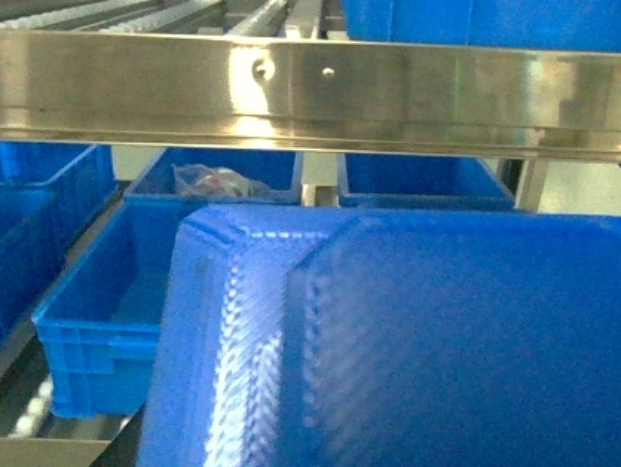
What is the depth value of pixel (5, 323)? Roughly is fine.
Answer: 100 cm.
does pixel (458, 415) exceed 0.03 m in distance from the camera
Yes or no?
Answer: Yes.
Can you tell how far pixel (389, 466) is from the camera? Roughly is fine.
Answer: 6 cm.
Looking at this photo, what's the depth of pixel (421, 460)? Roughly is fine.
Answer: 6 cm.
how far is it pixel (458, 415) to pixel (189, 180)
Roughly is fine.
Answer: 141 cm.
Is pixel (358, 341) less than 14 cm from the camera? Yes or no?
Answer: Yes.
